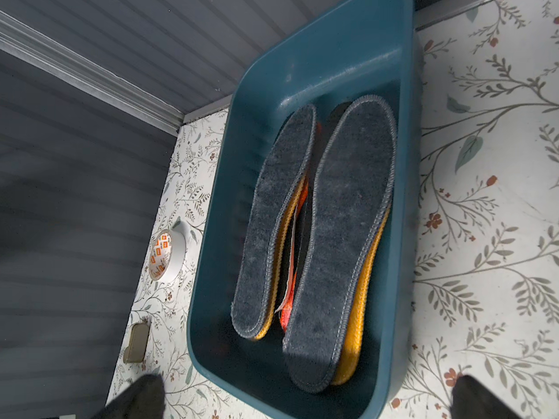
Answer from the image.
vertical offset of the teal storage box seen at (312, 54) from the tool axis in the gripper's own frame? 9.7 centimetres up
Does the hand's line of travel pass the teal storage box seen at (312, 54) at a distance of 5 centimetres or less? nope
